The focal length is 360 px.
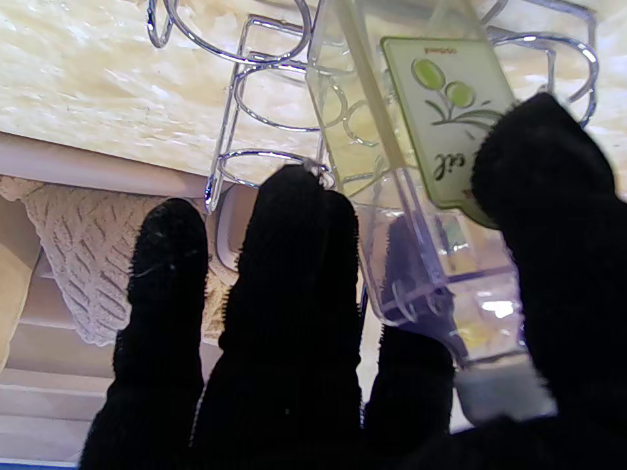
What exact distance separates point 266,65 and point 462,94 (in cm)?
14.5

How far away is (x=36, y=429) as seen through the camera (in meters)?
0.331

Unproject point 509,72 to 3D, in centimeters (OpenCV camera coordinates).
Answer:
(10.1, -8.4, 18.0)

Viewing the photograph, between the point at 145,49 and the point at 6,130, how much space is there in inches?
11.57

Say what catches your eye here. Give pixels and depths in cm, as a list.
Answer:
- olive label (435, 164): 9.1 cm

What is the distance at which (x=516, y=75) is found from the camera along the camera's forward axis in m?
0.181

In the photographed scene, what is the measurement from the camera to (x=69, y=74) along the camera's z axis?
0.258 meters

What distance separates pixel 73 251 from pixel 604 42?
44.8 centimetres

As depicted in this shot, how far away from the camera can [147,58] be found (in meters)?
0.224

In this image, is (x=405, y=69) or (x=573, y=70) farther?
(x=573, y=70)

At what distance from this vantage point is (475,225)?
86 mm

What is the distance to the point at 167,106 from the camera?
0.936 ft

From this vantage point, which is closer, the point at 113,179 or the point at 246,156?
the point at 246,156

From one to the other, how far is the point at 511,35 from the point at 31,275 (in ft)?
1.434

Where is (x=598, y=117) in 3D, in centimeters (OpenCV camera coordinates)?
(16.8, -6.9, 20.4)

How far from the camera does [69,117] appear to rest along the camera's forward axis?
33.6cm

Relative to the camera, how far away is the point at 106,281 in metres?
0.375

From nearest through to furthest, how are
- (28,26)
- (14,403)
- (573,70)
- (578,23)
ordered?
(578,23) → (573,70) → (28,26) → (14,403)
